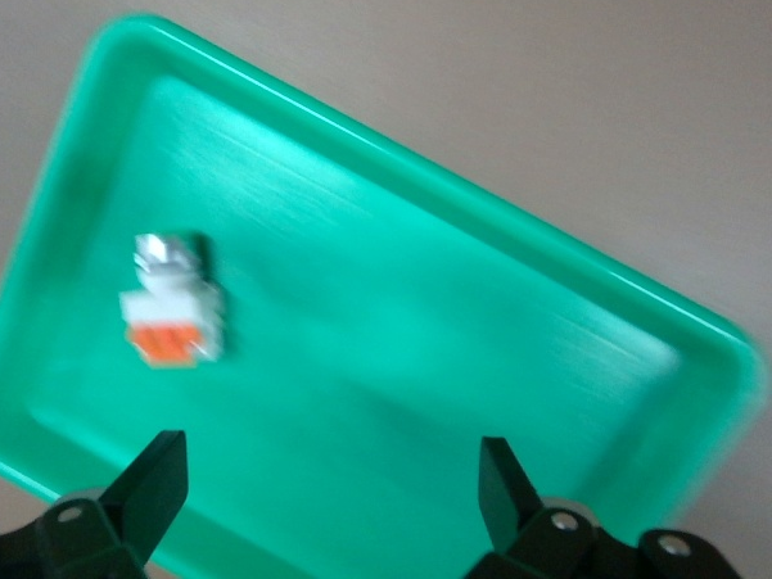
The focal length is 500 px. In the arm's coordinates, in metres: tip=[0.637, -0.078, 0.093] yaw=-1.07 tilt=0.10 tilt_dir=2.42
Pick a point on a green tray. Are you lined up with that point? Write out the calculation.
Green tray: at (414, 319)
Going straight down, the gripper lands at: (362, 373)
Offset right in the image ~ 0.027 m
Offset up in the image ~ 0.029 m
Image right, in the arm's axes = (cos(yaw), sin(yaw)) = (cos(-1.07), sin(-1.07)) = (0.480, -0.877)
Image up, in the arm's axes = (-sin(yaw), cos(yaw)) = (0.877, 0.480)
Move = offset right * image right + offset up * image up = 0.027 * (0.480, -0.877) + 0.029 * (0.877, 0.480) = (0.038, -0.010) m
Target = tip + move = (0.637, -0.078) + (0.038, -0.010) = (0.675, -0.088) m
Length of the move = sqrt(0.038**2 + (-0.010)**2) = 0.039 m
Lined up (within 0.02 m)? 0.039 >= 0.02, so no
